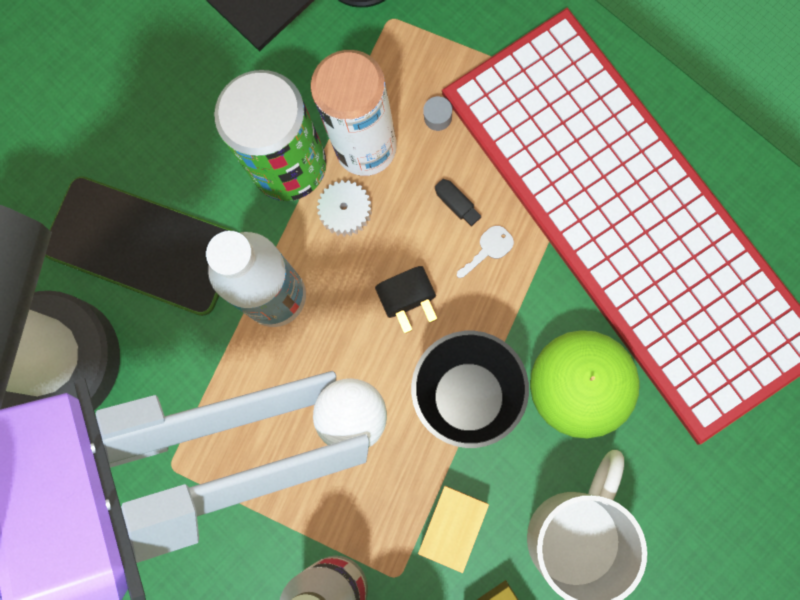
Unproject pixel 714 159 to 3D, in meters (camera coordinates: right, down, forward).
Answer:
(0.263, -0.117, 0.747)

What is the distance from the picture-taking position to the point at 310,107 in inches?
30.66

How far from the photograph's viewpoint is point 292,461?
1.457 feet

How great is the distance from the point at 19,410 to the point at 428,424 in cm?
28.8

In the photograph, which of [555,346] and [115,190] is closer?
[555,346]

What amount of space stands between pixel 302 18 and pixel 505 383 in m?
0.37

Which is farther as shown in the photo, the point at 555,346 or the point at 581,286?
the point at 581,286

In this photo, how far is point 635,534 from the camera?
24.25 inches

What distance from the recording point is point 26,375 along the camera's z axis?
0.65 m

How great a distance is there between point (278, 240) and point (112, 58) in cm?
23.0

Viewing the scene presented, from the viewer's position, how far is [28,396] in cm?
71.2

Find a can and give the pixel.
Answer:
[355, 111]

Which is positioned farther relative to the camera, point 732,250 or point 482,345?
point 732,250

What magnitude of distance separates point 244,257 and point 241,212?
0.577ft

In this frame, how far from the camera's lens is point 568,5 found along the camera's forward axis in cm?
78.0

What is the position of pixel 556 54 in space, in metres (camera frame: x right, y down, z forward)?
(0.132, -0.207, 0.754)

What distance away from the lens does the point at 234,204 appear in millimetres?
767

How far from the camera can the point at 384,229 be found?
0.75 m
